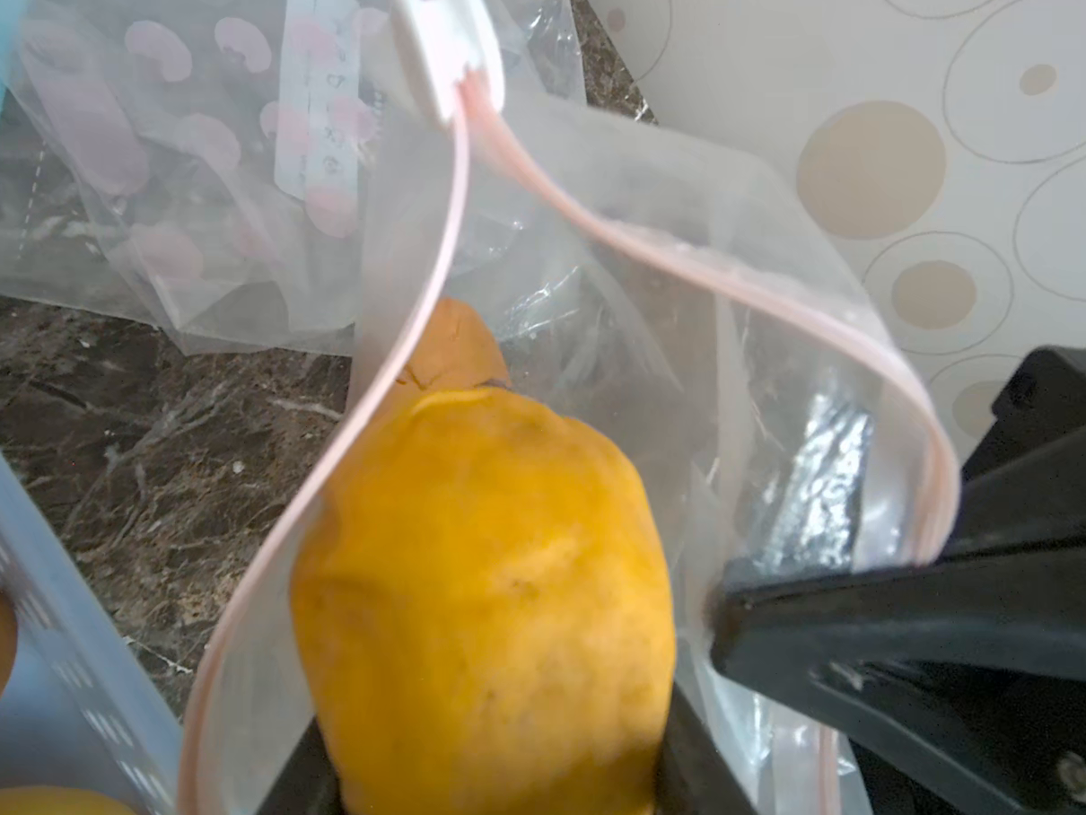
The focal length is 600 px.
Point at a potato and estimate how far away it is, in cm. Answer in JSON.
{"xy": [484, 581], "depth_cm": 7.0}
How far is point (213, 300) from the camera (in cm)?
23.1
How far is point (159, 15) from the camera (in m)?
0.251
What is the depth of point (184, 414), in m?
0.215
